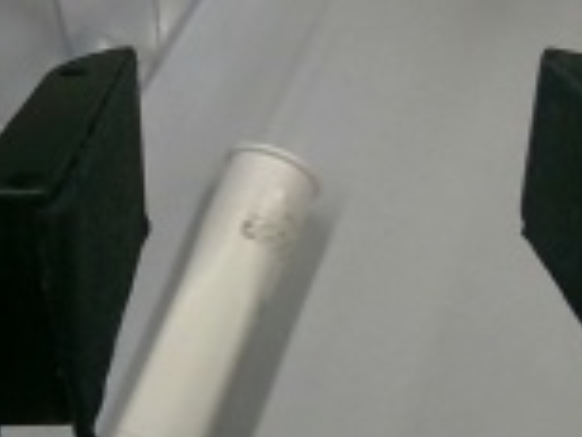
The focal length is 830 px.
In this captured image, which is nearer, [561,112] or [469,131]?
[561,112]

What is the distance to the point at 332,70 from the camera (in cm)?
25.4

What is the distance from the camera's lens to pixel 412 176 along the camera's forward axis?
0.782ft

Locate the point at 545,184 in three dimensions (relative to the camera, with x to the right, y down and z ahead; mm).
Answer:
(31, -4, 99)

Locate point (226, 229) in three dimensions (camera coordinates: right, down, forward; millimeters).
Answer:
(-16, 2, 200)

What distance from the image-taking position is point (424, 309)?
0.220 metres

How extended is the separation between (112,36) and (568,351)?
14.2cm

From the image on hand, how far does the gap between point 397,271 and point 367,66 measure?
6.9 centimetres

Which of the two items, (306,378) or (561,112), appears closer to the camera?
(561,112)

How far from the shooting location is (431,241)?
0.753 feet

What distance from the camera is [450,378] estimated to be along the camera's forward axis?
21.2 centimetres

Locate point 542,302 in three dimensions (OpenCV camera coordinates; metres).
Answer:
(0.067, 0.022, 0.223)

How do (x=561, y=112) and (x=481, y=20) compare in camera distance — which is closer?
(x=561, y=112)

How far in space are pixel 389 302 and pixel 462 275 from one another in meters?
0.022

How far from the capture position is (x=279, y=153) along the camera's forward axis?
0.686ft

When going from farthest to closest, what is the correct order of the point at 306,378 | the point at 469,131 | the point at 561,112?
the point at 469,131 > the point at 306,378 > the point at 561,112

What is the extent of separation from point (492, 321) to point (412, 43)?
0.093 metres

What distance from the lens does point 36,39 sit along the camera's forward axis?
6.65 inches

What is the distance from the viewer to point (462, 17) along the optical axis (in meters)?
0.267

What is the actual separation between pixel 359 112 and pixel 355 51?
2.3 centimetres

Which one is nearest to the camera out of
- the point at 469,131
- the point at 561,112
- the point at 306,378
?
the point at 561,112

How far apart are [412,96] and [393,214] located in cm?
4.1

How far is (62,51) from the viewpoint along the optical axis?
0.598 ft
